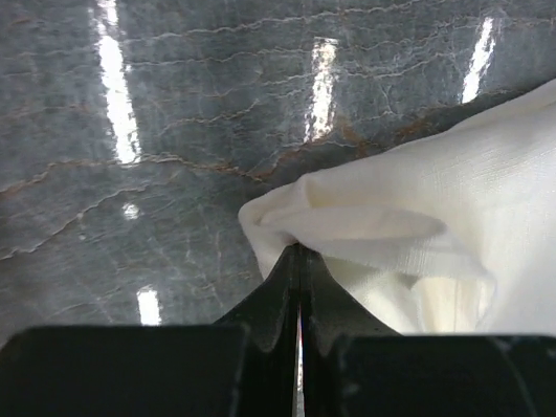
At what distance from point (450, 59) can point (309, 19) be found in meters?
0.054

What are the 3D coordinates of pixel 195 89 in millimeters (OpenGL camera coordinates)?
(-27, 39, -137)

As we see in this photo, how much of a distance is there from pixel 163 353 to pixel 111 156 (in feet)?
0.408

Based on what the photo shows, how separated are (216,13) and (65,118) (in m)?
0.060

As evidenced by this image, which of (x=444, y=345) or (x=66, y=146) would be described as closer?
(x=444, y=345)

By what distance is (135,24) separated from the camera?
125mm

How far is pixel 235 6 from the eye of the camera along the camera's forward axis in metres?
0.126

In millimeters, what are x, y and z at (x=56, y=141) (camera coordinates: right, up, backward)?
(-74, 22, -140)

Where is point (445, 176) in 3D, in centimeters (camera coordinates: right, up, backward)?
(6.4, 1.2, -15.2)

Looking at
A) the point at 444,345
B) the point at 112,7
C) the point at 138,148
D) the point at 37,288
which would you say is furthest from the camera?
the point at 37,288

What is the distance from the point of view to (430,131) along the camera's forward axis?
157 millimetres

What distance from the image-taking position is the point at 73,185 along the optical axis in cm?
14.9

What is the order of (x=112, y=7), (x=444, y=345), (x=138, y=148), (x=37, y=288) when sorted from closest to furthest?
(x=444, y=345), (x=112, y=7), (x=138, y=148), (x=37, y=288)

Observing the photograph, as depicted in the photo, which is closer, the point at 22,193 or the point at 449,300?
the point at 22,193

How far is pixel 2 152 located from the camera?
14.0cm

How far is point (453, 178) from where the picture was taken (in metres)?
0.152

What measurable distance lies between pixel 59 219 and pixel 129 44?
70mm

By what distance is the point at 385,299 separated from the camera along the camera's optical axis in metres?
0.161

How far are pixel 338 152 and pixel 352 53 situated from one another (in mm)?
36

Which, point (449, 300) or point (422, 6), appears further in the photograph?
point (449, 300)

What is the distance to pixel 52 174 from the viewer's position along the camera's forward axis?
146mm

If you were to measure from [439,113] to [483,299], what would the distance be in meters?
0.084

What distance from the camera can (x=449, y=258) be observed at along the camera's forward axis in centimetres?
15.1
